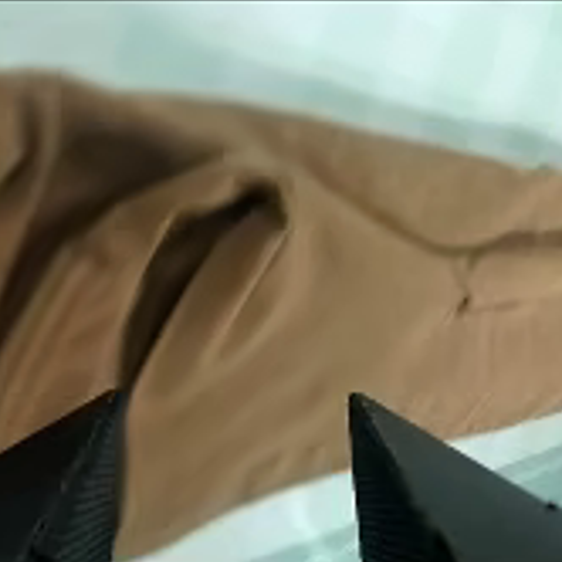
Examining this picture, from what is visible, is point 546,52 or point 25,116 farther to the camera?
point 546,52

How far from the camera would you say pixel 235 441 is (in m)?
0.337

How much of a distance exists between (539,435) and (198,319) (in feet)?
1.241

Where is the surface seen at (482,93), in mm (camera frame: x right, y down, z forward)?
(89, -84, 367)

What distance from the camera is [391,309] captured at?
1.231 ft

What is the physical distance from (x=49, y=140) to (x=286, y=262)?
0.360 ft

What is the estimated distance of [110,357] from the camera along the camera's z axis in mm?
261

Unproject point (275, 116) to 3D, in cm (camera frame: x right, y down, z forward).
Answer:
(-0.2, -5.7, 28.1)

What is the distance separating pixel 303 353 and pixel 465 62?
0.141 meters

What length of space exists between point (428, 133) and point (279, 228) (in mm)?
100

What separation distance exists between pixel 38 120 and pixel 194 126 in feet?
0.179

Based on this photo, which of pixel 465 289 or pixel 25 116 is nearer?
pixel 25 116

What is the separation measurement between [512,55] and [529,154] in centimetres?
6.3

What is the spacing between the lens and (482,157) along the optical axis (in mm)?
387

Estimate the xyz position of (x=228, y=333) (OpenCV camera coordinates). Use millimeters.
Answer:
(-19, 19, 298)

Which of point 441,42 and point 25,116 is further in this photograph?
point 441,42

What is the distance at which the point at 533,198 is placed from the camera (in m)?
0.434

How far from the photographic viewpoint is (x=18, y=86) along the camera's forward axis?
0.211 metres

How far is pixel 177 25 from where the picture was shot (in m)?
0.240

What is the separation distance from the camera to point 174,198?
0.254m

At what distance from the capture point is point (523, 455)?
0.572 meters
